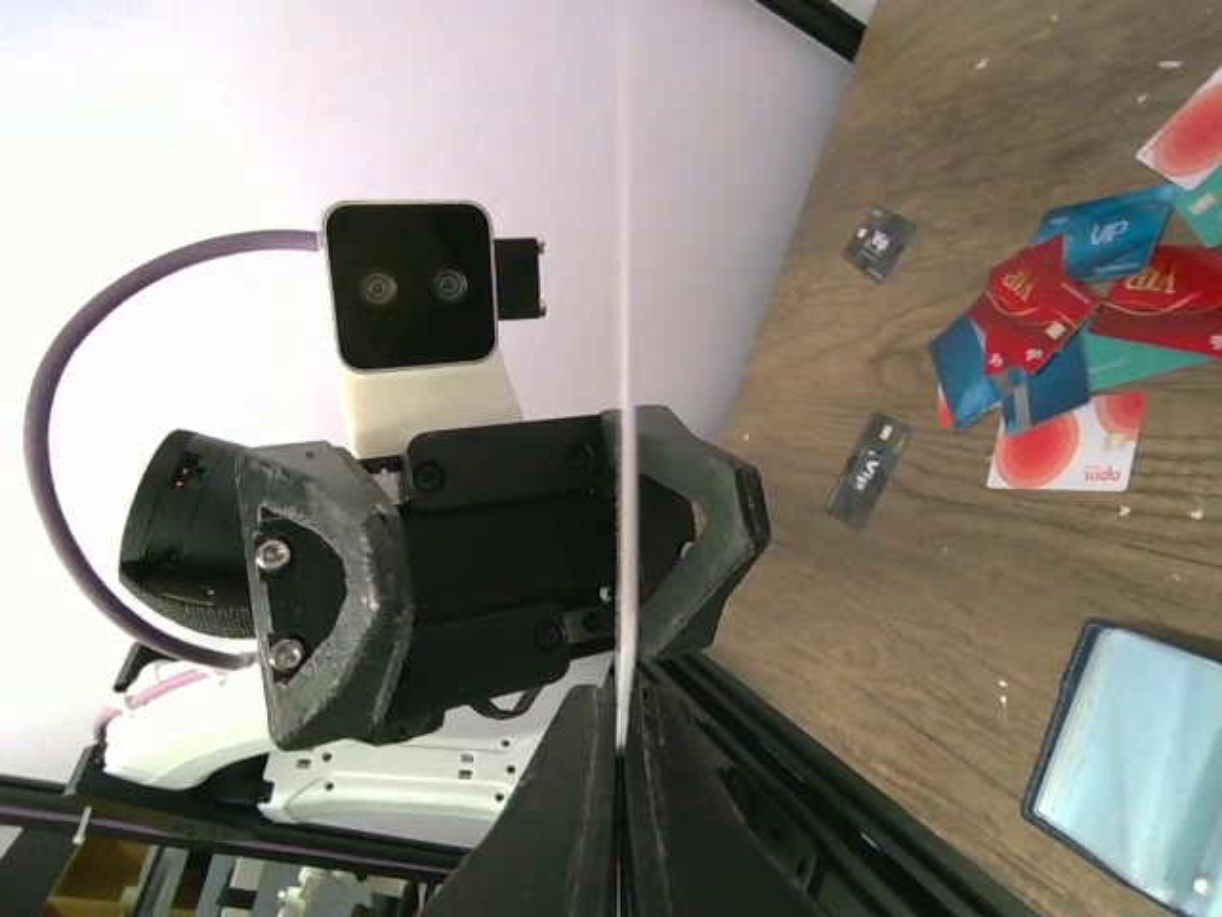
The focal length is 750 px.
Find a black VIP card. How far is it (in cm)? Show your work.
Pixel: (871, 463)
Edge pixels: (842, 520), (894, 420)
Size in pixels = sqrt((894 - 842)**2 + (520 - 420)**2) = 113 px
True size ~ 8.4 cm
Depth = focal length * true size / size in pixels = 750 * 8.4 / 113 = 55.8 cm
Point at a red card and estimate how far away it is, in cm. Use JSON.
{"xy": [1169, 306], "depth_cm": 38.3}
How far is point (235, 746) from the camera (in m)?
0.393
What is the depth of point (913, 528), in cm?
49.8
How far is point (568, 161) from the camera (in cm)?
78.2
